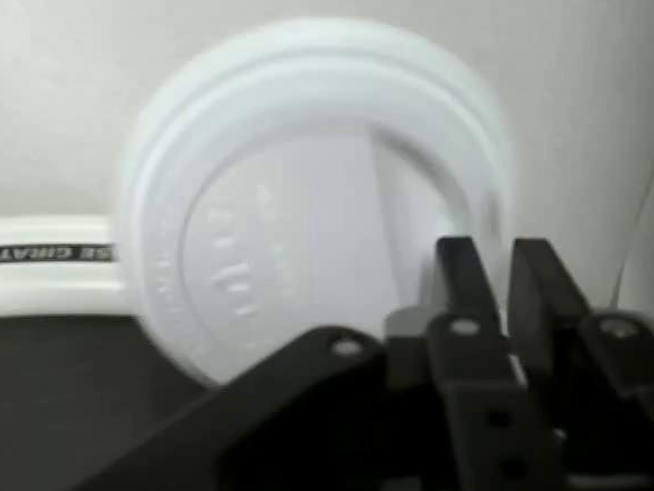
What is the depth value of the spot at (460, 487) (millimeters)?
Around 87 millimetres
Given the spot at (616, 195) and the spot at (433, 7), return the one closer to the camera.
The spot at (433, 7)
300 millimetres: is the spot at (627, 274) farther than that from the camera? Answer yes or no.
No
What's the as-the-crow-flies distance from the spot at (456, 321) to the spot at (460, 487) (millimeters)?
Around 45 millimetres
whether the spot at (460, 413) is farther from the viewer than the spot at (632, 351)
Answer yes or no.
No
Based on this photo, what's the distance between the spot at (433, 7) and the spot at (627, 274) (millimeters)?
Around 101 millimetres
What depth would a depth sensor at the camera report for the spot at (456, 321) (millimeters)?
Around 130 millimetres
